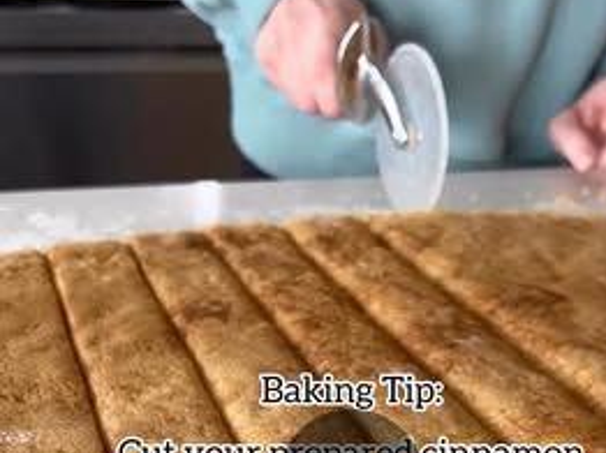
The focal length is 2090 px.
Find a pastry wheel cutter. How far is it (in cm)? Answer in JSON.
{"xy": [396, 112], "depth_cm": 129.0}
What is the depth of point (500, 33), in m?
1.38
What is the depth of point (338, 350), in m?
1.08
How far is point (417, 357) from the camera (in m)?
1.09
